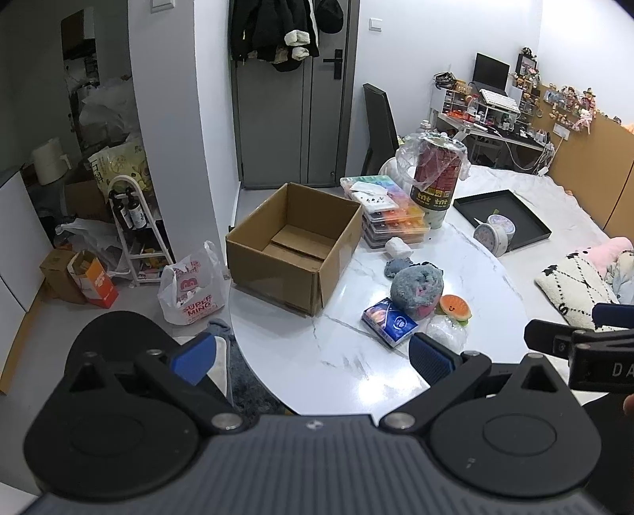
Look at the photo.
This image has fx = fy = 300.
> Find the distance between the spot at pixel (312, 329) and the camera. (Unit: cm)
43.7 cm.
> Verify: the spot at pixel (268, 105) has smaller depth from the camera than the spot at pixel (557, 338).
Nope.
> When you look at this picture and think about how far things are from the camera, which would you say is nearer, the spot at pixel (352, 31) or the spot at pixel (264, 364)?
The spot at pixel (264, 364).
